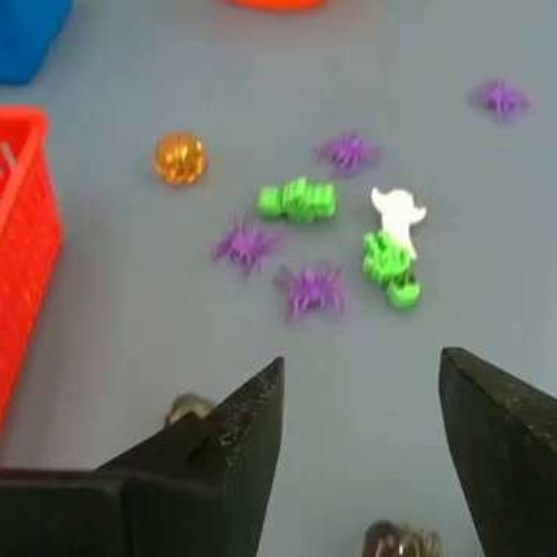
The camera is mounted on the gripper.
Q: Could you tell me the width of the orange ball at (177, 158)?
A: 2.4 centimeters
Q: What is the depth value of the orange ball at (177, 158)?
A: 23.2 centimeters
